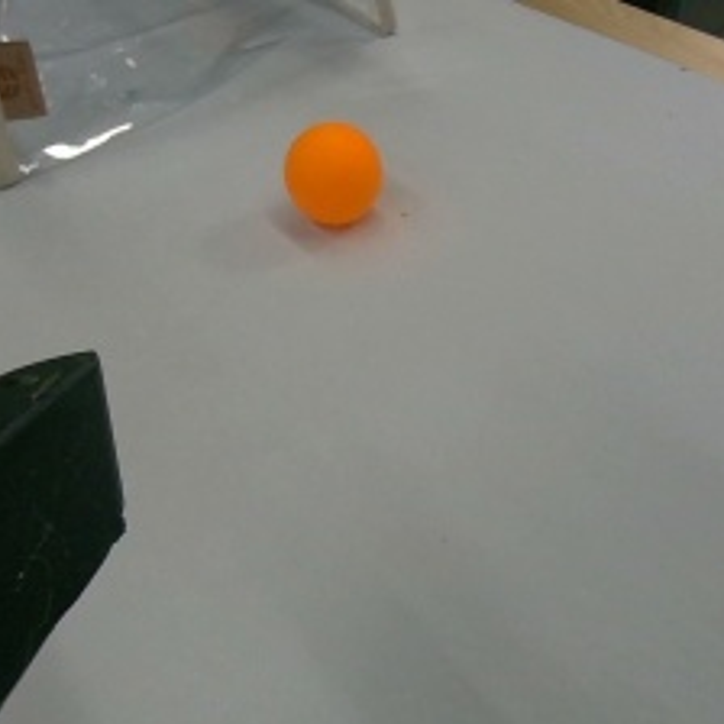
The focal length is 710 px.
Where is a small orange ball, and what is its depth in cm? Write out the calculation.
Location: (334, 172)
Edges: (332, 121), (332, 227)
Apparent size = 227 - 121 = 106 px
Actual size: about 4.1 cm
Distance from the camera = focal length * actual size / apparent size = 710 * 4.1 / 106 = 27.5 cm
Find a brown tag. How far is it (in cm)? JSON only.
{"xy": [14, 75], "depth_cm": 29.4}
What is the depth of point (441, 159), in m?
0.332
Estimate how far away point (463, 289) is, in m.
0.270
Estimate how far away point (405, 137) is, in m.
0.345
